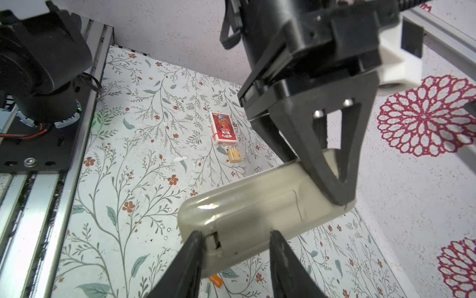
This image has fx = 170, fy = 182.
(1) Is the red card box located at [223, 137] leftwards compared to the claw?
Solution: Yes
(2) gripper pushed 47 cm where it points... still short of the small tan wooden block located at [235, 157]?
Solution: No
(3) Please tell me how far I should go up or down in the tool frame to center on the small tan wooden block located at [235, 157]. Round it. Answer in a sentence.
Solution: The gripper's vertical error to the small tan wooden block located at [235, 157], expressed in its own frame, is 12 cm down.
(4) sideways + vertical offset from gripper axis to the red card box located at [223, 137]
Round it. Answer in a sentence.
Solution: The in-plane displacement from the gripper axis to the red card box located at [223, 137] amounts to 3 cm left and 8 cm down.
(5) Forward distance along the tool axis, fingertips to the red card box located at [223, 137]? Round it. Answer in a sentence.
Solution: To be level with the red card box located at [223, 137], the gripper must still advance 31 cm.
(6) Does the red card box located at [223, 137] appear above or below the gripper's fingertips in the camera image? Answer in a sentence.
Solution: The red card box located at [223, 137] appears above the gripper's fingertips in the camera image.
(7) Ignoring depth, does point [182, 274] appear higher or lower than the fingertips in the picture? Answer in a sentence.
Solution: In the picture, point [182, 274] appears lower than the fingertips.
